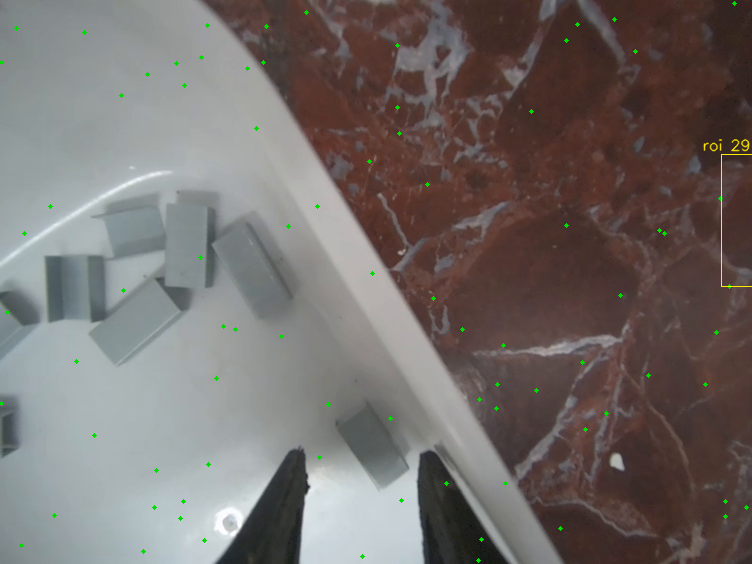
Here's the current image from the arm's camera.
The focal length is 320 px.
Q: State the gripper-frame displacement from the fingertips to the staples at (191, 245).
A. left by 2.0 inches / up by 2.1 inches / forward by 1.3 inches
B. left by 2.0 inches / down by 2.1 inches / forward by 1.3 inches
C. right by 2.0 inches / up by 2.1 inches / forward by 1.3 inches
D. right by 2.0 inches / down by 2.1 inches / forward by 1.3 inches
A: A
